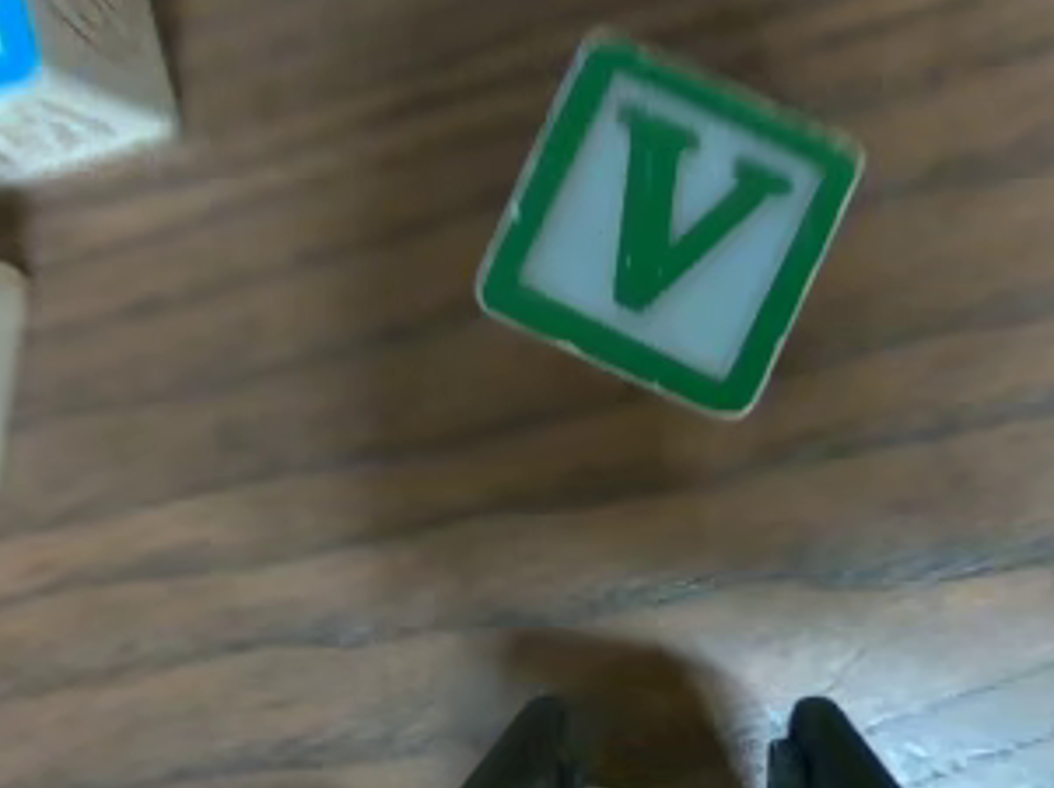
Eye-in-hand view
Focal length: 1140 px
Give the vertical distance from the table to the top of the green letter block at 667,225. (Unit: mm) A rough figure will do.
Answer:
about 30 millimeters
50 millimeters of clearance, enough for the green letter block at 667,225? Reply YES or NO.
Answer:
YES
